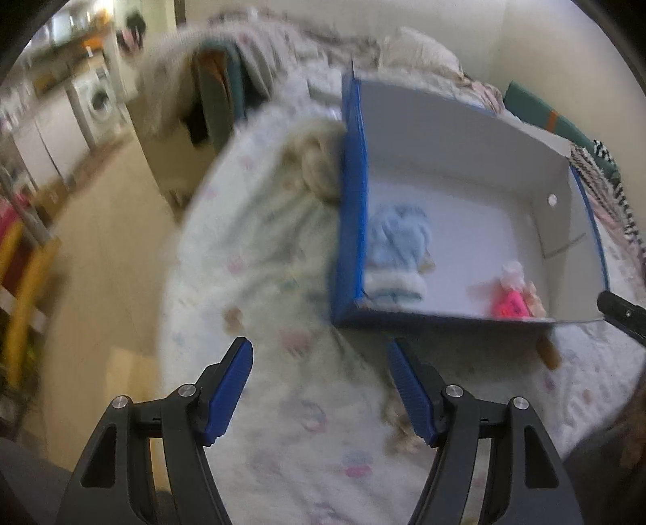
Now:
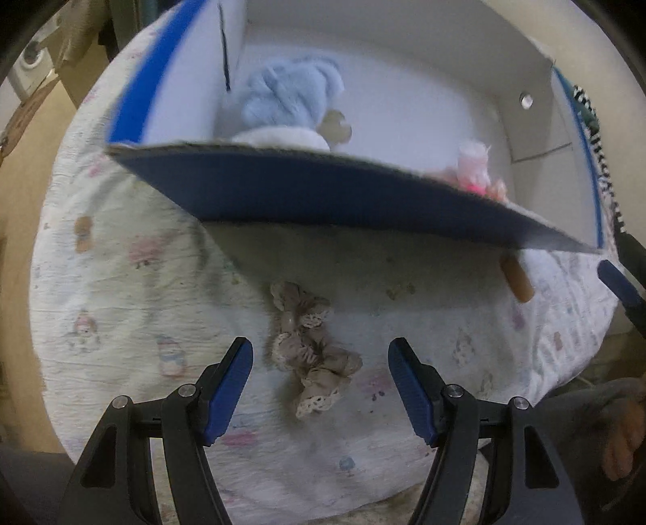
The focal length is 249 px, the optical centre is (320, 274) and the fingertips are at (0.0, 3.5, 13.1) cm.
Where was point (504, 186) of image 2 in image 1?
[534, 286]
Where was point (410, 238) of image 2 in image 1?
[470, 334]
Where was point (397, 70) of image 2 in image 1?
[462, 199]
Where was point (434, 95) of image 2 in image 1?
[485, 217]
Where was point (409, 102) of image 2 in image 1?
[469, 229]
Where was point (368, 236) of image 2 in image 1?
[444, 336]
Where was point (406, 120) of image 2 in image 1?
[468, 245]
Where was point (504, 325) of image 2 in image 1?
[538, 390]
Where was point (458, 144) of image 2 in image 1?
[502, 261]
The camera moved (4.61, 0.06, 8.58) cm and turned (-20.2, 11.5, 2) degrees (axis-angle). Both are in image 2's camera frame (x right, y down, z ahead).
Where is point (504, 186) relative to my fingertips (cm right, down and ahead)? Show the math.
Match in image 1: (534, 286)
Lens distortion: too large to triangulate
Depth ≈ 16.7 cm
Right of the camera ≈ 16.3 cm
Down from the camera ≈ -7.9 cm
Offset = (right, down, depth) − fingertips = (16.3, -7.9, 16.7) − (0.0, 3.5, 13.1) = (16.3, -11.4, 3.6) cm
Is that point where the fingertips would close? no
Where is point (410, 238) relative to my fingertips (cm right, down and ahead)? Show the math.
Match in image 1: (470, 334)
Lens distortion: too large to triangulate
Depth ≈ 17.9 cm
Right of the camera ≈ 6.8 cm
Down from the camera ≈ -2.8 cm
Offset = (right, down, depth) − fingertips = (6.8, -2.8, 17.9) − (0.0, 3.5, 13.1) = (6.8, -6.3, 4.8) cm
Is that point where the fingertips would close? no
